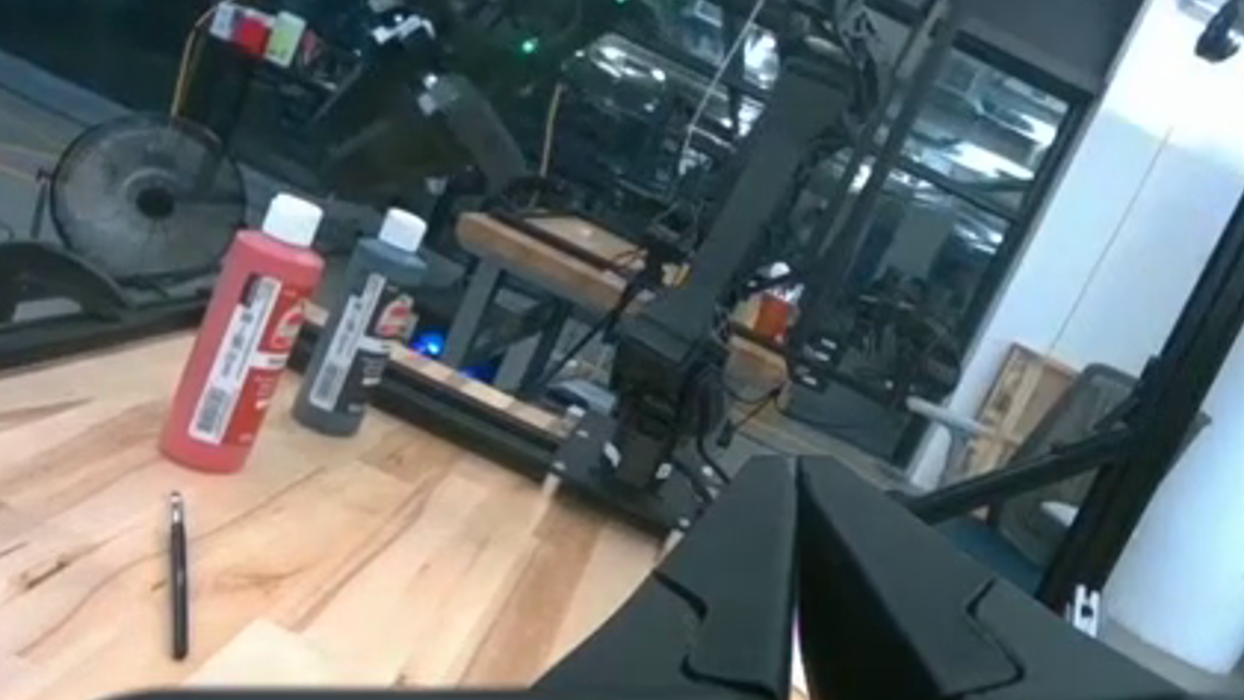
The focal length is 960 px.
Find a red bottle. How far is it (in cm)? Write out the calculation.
Pixel: (273, 267)
Opposite edges: (192, 468), (300, 199)
Size in pixels = sqrt((300 - 192)^2 + (468 - 199)^2) = 290 px
Physical size: about 16.8 cm
Distance from the camera = focal length * physical size / size in pixels = 960 * 16.8 / 290 = 55.6 cm
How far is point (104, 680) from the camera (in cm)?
36.7
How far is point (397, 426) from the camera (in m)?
0.750
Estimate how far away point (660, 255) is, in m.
2.040
